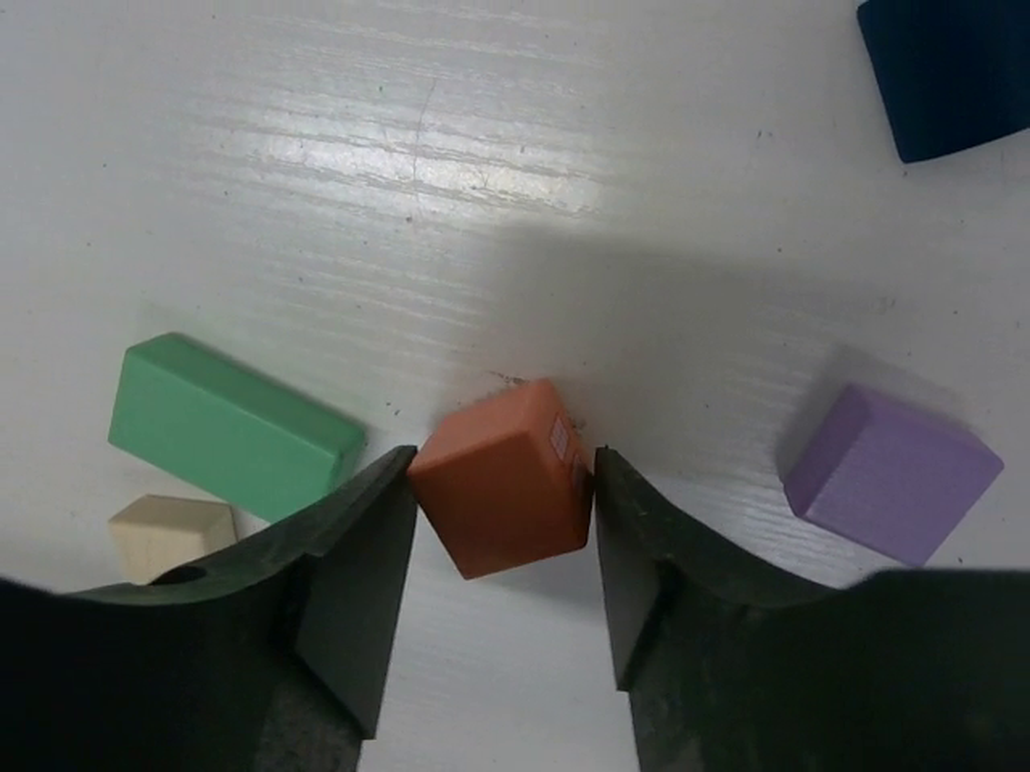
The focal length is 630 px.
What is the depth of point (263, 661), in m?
0.07
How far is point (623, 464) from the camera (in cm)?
12.9
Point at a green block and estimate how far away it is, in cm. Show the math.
Pixel: (195, 414)
Edges: (201, 487), (257, 374)
Apparent size = sqrt((257 - 201)^2 + (487 - 374)^2) = 126 px
True size ≈ 3.2 cm
Distance = focal length * true size / apparent size = 630 * 3.2 / 126 = 16.0 cm
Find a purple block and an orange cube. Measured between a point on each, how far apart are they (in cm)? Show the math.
Purple block: pixel (889, 475), depth ≈ 12.8 cm
Orange cube: pixel (502, 486), depth ≈ 12.7 cm
Offset across the image ≈ 7.9 cm
Depth offset = 12.8 - 12.7 = 0.1 cm
Distance = sqrt(offset across the image^2 + depth offset^2) = sqrt(7.9^2 + 0.1^2) = 7.9 cm
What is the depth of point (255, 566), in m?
0.08
